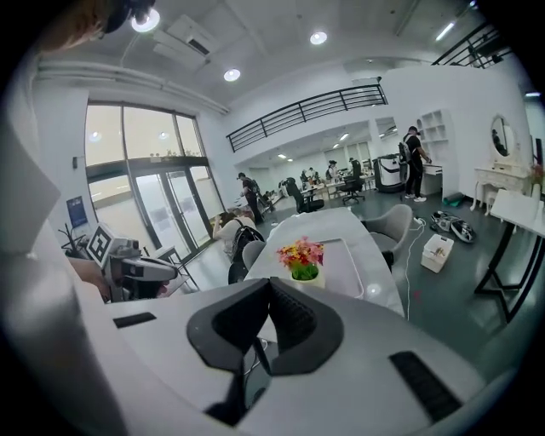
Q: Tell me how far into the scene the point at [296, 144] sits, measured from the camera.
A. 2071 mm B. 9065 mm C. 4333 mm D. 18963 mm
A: C
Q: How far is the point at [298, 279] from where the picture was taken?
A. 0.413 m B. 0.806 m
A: A
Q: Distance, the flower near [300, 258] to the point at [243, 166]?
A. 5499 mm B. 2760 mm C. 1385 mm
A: A
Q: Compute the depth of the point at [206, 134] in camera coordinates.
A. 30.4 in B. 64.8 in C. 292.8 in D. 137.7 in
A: D
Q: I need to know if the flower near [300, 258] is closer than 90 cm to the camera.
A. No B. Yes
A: B
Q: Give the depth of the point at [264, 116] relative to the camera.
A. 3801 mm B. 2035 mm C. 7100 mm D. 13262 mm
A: A
